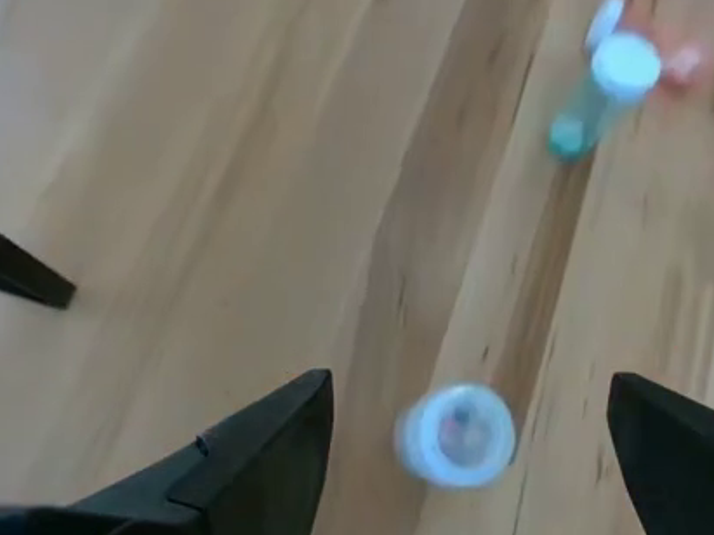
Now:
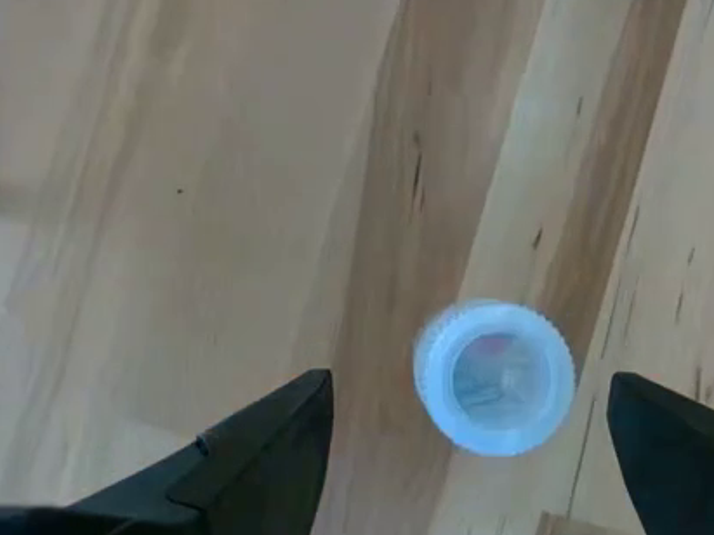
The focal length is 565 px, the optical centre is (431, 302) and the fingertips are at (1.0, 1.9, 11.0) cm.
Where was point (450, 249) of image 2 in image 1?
[423, 356]
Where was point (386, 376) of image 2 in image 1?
[372, 449]
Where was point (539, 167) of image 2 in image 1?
[485, 307]
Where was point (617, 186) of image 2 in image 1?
[539, 322]
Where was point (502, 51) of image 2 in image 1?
[463, 221]
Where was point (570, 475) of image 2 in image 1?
[509, 532]
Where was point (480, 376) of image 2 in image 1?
[448, 443]
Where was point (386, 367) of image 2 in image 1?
[373, 442]
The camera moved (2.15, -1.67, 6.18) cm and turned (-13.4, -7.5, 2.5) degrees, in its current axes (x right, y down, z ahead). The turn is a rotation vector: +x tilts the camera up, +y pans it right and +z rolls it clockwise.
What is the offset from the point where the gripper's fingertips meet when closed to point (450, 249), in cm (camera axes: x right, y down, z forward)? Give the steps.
Same point in image 1: (423, 356)
Lens distortion: small
Corrected for the turn = (423, 356) rotated by (13.4, 7.5, -2.5) degrees = (497, 222)
Shift in x = 497 - 450 = 47 px
Pixels from centre = 497 - 431 = 66 px
Depth = (focal length × move right - pixels from centre × move ahead) / shift = (565 × 2.15 - 66 × 6.18) / 47 = (1214.75 - 407.88) / 47 = 806.87 / 47 = 17.2 cm
Right of the camera = (x - centre x) × depth / focal length = (450 - 431) × 17.2 / 565 = 0.6 cm
Down from the camera = (y - centre y) × depth / focal length = (249 - 302) × 17.2 / 565 = -1.6 cm
From the fingertips = (right, down, depth) - fingertips = (0.6, -1.6, 17.2) - (1.0, 1.9, 11.0) = (-0.4, -3.5, 6.2) cm
Is that point where the fingertips would close? no
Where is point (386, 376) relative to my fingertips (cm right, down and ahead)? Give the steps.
Same point in image 1: (372, 449)
Lens distortion: small
Corrected for the turn = (372, 449) rotated by (13.4, 7.5, -2.5) degrees = (451, 314)
Shift in x = 451 - 386 = 65 px
Pixels from centre = 451 - 431 = 20 px
Depth = (focal length × move right - pixels from centre × move ahead) / shift = (565 × 2.15 - 20 × 6.18) / 65 = (1214.75 - 123.6) / 65 = 1091.15 / 65 = 16.8 cm
Right of the camera = (x - centre x) × depth / focal length = (386 - 431) × 16.8 / 565 = -1.3 cm
Down from the camera = (y - centre y) × depth / focal length = (376 - 302) × 16.8 / 565 = 2.2 cm
From the fingertips = (right, down, depth) - fingertips = (-1.3, 2.2, 16.8) - (1.0, 1.9, 11.0) = (-2.3, 0.3, 5.8) cm
Is that point where the fingertips would close? no
